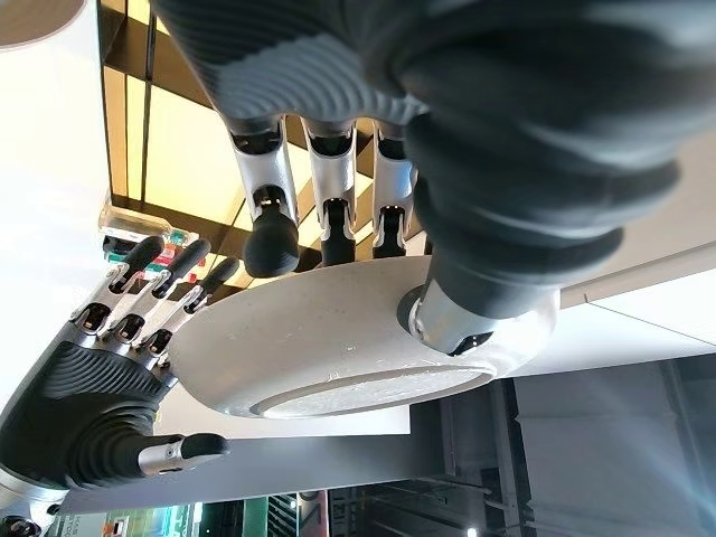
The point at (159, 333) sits 26 centimetres from the camera.
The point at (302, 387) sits 13 centimetres from the camera.
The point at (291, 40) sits 6 centimetres from the camera.
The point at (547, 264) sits 6 centimetres from the camera.
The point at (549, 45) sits 4 centimetres from the camera.
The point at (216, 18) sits 6 centimetres from the camera.
